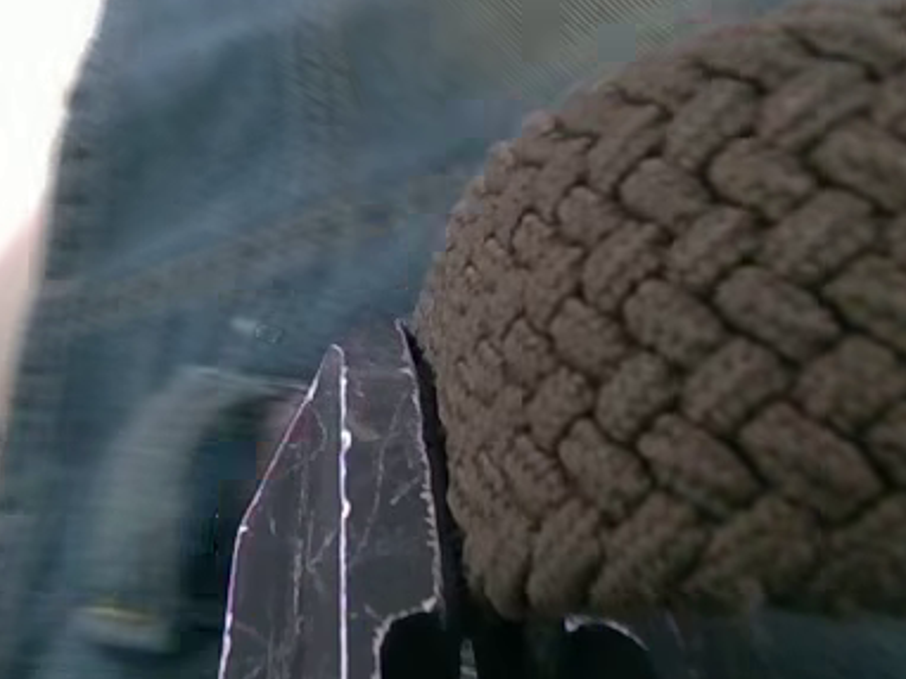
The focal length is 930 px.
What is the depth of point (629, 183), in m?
0.062
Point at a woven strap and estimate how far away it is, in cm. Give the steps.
Position in the image: (774, 321)
Edges: (773, 17), (773, 604)
Size in the image = 604 - 17 = 587 px
True size ≈ 3.8 cm
Distance from the camera = focal length * true size / size in the image = 930 * 3.8 / 587 = 6.0 cm
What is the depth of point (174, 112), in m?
0.232
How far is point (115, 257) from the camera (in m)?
0.213
